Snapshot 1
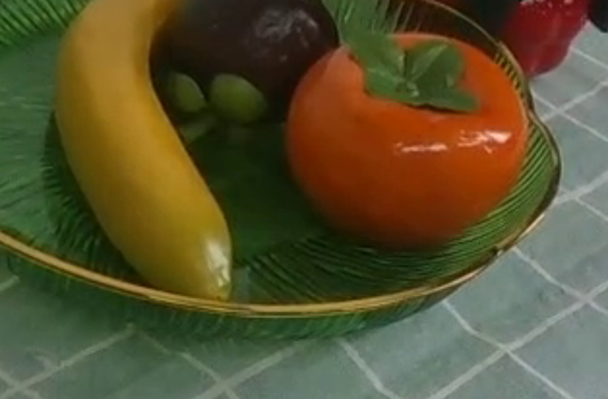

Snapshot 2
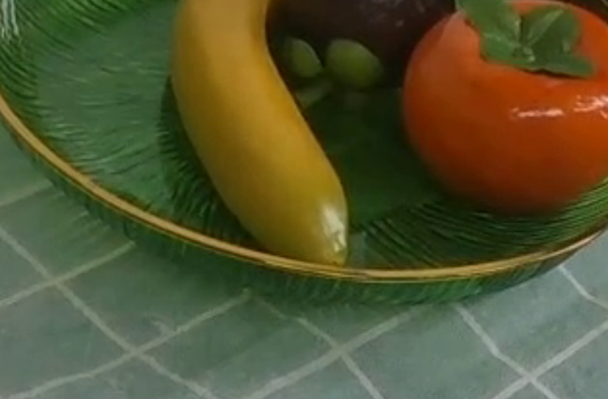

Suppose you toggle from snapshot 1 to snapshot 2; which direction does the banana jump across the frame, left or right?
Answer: right
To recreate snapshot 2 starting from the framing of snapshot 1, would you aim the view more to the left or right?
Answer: left
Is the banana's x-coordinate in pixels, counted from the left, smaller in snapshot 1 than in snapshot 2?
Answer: yes
